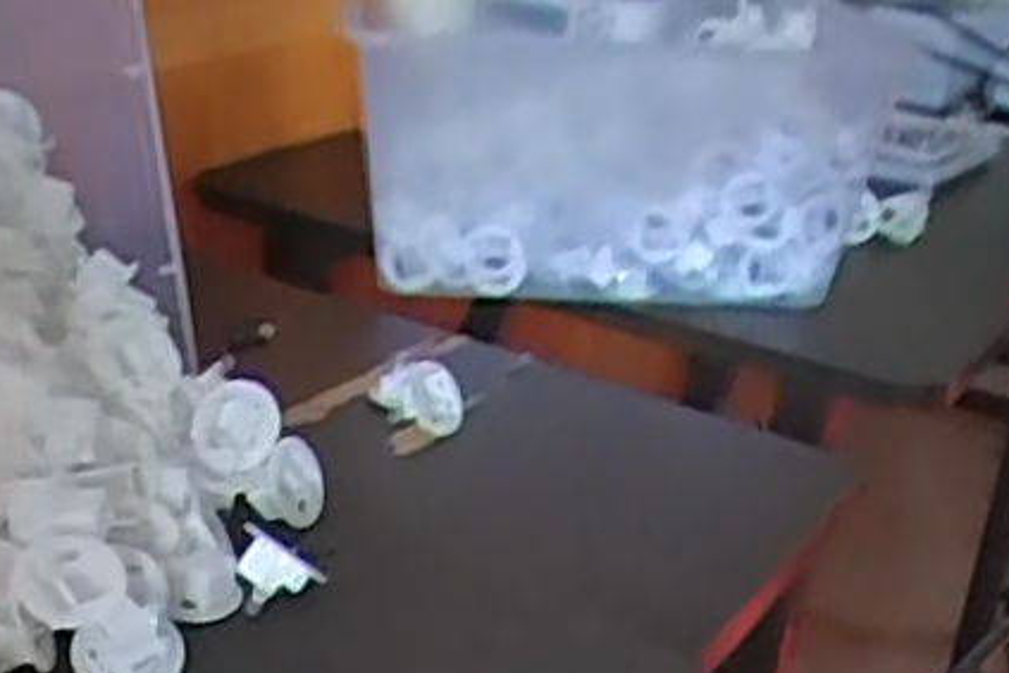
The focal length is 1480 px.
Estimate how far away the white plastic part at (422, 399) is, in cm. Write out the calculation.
Endpoints: (369, 397), (463, 397)
Physical span ≈ 4.2 cm
Span in the image = 463 - 369 = 94 px
Depth = focal length × physical span / span in the image = 1480 × 4.2 / 94 = 66.1 cm
